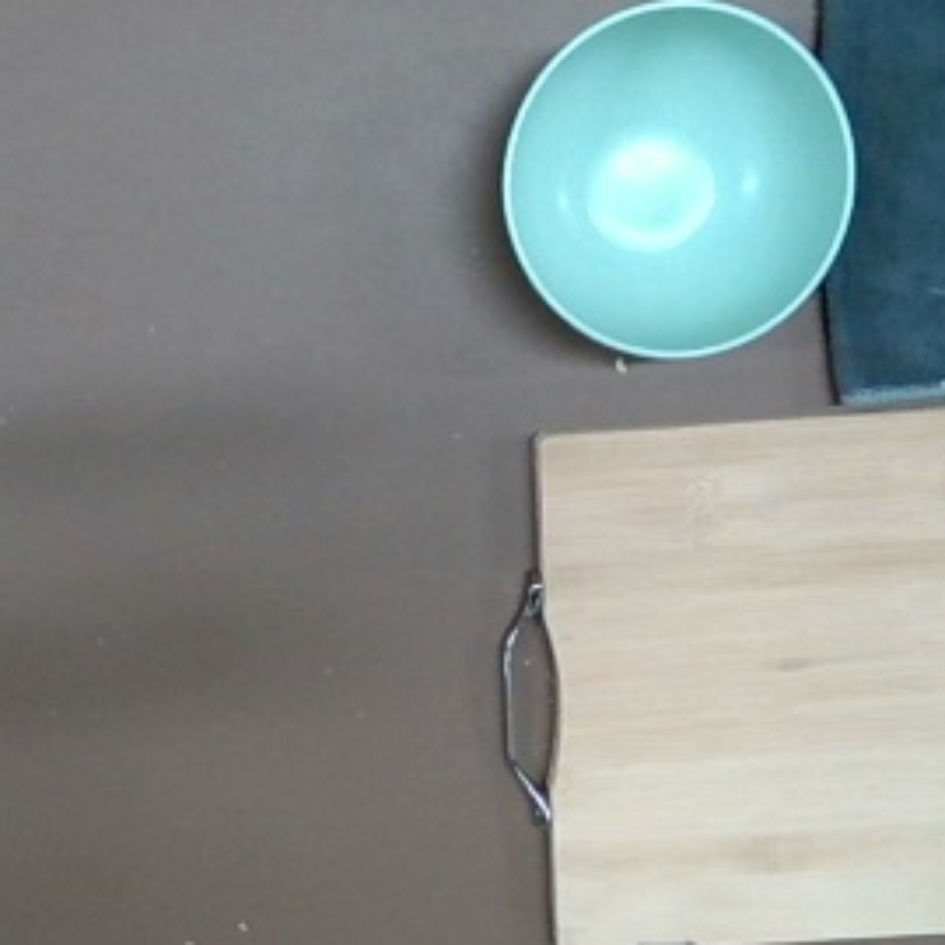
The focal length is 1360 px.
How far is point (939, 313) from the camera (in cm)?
57.0
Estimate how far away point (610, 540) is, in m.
0.581
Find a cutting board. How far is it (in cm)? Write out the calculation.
Pixel: (813, 684)
Edges: (917, 409), (942, 933)
Span in the image = sqrt((942 - 917)^2 + (933 - 409)^2) = 525 px
Real span: about 23.9 cm
Depth = focal length * real span / span in the image = 1360 * 23.9 / 525 = 61.9 cm
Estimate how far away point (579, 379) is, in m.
0.576
